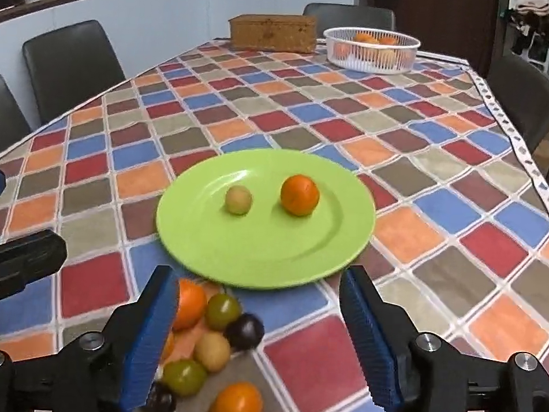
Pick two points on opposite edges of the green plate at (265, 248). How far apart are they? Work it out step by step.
Real size ≈ 21.3 cm
Opposite edges: (156, 219), (374, 219)
Size in the image = 374 - 156 = 218 px
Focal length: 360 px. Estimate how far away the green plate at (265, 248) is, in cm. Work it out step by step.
Distance = focal length · real size / size in the image = 360 · 21.3 / 218 = 35.2 cm
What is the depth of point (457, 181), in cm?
41.4
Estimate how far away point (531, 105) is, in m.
0.524
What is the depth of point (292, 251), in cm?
32.0
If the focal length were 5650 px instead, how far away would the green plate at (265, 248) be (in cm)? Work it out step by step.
Distance = focal length · real size / size in the image = 5650 · 21.3 / 218 = 552.0 cm
